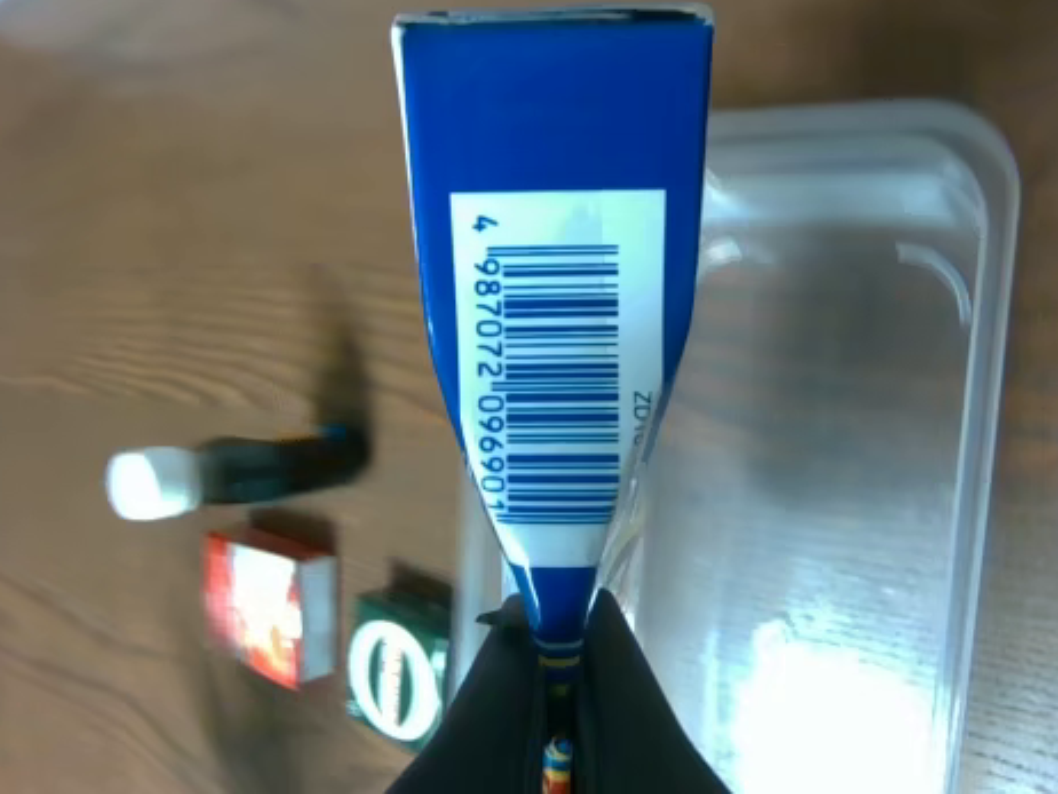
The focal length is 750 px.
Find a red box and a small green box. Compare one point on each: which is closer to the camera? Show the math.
Red box: at (269, 575), depth ≈ 39.3 cm
Small green box: at (399, 634), depth ≈ 34.8 cm
Compare the depths: 34.8 < 39.3
Closer: small green box
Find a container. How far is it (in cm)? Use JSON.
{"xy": [791, 564], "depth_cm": 26.4}
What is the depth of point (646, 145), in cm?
7.2
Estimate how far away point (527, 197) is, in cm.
7.4
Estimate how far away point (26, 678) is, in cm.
68.0
